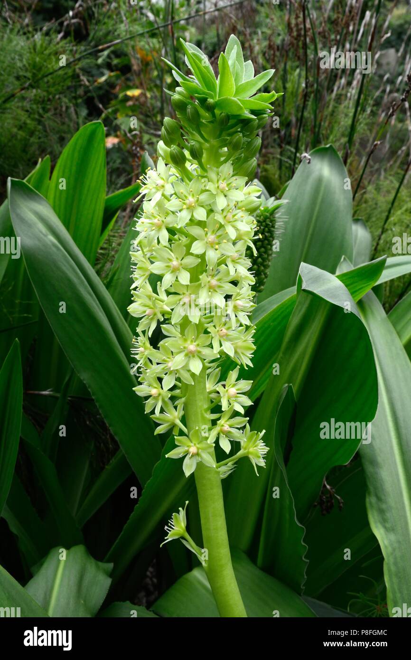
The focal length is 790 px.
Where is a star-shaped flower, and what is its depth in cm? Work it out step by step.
Position in the image: (192, 451)
Edge pixels: (175, 443), (214, 460)
Apparent size = sqrt((214 - 175)^2 + (460 - 443)^2) = 43 px
Physical size ≈ 3.0 cm
Distance from the camera = focal length * physical size / apparent size = 790 * 3.0 / 43 = 55.1 cm
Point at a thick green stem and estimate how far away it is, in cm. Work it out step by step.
Position in the image: (212, 511)
Edge pixels: (192, 375), (228, 616)
Apparent size = sqrt((228 - 192)^2 + (616 - 375)^2) = 244 px
Physical size ≈ 18.0 cm
Distance from the camera = focal length * physical size / apparent size = 790 * 18.0 / 244 = 58.3 cm
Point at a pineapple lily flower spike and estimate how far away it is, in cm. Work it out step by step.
Position in the image: (204, 288)
Edge pixels: (204, 55), (219, 613)
Apparent size = sqrt((219 - 204)^2 + (613 - 55)^2) = 558 px
Physical size ≈ 39.6 cm
Distance from the camera = focal length * physical size / apparent size = 790 * 39.6 / 558 = 56.1 cm
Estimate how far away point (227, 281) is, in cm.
55.6
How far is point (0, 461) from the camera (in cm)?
70.9
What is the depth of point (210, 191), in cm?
54.8
